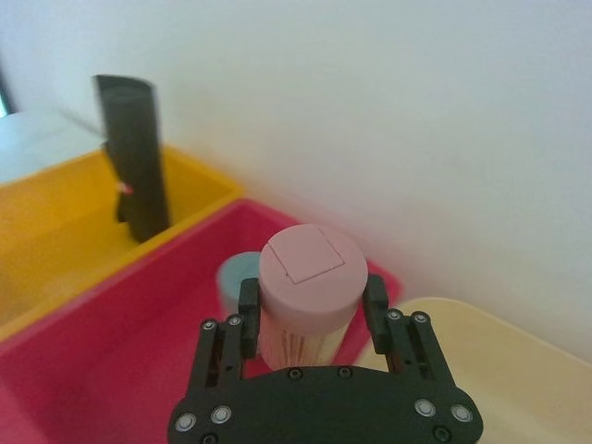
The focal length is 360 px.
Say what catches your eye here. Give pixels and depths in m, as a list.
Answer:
- pink-lidded jar (307, 298): 0.157 m

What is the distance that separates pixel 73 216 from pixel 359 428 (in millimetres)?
405

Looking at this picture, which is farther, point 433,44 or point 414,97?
point 414,97

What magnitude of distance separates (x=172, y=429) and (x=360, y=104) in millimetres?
252

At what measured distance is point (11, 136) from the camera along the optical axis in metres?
0.523

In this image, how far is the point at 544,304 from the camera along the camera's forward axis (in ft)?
0.887

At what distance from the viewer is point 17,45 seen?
23.47 inches

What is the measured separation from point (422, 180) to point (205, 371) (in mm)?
220

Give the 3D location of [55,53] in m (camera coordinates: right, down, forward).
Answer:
(-0.358, -0.250, 0.532)

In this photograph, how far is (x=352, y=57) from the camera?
0.270 metres

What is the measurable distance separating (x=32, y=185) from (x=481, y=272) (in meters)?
0.418

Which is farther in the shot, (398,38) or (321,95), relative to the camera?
(321,95)

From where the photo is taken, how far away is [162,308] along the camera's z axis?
0.315m

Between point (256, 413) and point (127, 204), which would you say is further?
point (127, 204)

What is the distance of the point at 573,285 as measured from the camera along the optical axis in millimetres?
251

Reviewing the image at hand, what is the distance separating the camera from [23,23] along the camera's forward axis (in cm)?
55.1

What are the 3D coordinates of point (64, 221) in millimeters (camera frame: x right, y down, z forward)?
(-254, 0, 392)

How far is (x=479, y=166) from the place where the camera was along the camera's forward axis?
0.827ft
